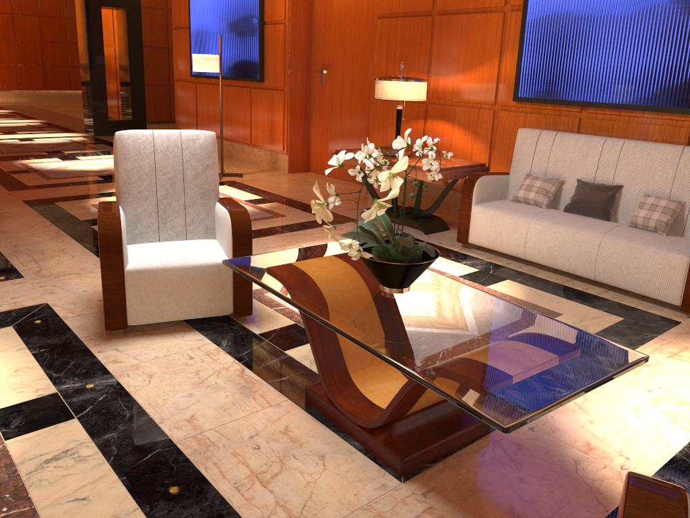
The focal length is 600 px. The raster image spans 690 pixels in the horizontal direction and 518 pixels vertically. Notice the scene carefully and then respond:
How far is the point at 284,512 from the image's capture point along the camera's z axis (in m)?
1.84

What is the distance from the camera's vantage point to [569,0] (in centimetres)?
448

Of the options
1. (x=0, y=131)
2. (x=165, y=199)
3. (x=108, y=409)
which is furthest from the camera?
(x=0, y=131)

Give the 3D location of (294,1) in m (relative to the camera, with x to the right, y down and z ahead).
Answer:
(-0.62, -2.83, 7.24)

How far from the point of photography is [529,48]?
478 cm

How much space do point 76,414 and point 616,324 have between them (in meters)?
2.80

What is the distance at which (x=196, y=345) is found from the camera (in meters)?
2.91

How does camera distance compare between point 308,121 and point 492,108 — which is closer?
point 492,108

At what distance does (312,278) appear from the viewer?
2.45m

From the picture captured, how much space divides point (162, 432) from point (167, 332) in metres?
0.89

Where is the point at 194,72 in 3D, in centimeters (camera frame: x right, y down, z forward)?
(-230, -248, 913)

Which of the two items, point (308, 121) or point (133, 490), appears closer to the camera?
point (133, 490)

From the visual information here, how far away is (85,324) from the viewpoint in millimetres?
3094

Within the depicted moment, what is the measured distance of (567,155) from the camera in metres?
4.41

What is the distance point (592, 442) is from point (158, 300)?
2054 mm

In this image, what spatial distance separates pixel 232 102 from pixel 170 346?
242 inches

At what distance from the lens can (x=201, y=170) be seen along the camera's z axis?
3333mm

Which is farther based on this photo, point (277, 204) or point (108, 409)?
point (277, 204)

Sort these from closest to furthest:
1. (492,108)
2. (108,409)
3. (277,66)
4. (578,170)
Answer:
(108,409), (578,170), (492,108), (277,66)

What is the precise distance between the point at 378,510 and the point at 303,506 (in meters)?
0.23

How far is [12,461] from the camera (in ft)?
6.64

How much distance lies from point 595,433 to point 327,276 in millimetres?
1220

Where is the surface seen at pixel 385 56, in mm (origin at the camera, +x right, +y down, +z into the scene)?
(408, -1819, 6080)
